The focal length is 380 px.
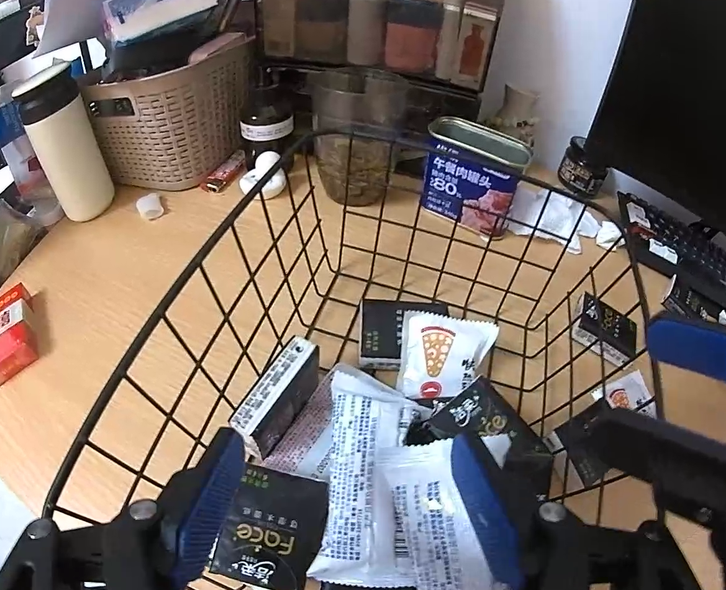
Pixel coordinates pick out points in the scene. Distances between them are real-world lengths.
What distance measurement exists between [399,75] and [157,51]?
0.235 m

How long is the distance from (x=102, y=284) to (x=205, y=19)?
286mm

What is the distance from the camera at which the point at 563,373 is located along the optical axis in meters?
0.265

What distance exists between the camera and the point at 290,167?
0.391m

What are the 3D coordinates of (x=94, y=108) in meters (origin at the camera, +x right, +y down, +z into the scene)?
(-0.275, -0.206, 0.292)

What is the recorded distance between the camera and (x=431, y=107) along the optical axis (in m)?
0.342

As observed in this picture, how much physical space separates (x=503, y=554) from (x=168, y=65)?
410mm

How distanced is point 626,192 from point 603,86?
16.8cm

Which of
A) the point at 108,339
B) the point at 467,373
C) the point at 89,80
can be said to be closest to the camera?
the point at 467,373

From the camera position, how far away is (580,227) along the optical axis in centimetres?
38.6

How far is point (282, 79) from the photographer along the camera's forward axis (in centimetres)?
34.3

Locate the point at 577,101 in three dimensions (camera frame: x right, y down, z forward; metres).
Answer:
(0.279, -0.258, 0.394)

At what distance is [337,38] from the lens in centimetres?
31.9

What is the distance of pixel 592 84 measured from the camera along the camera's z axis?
0.368 m

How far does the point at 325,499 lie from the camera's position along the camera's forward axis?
6.39 inches

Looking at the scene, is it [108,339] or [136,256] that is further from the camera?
[136,256]

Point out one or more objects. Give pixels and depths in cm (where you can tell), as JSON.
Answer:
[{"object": "glass jar", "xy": [356, 160]}, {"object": "blue meat tin", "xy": [468, 185], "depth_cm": 32.5}, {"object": "red box", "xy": [9, 334]}, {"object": "black wire basket", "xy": [251, 204]}, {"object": "keyboard", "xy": [704, 266]}, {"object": "cream flask", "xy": [64, 154], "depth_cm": 27.5}]

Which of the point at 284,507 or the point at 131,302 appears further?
the point at 131,302
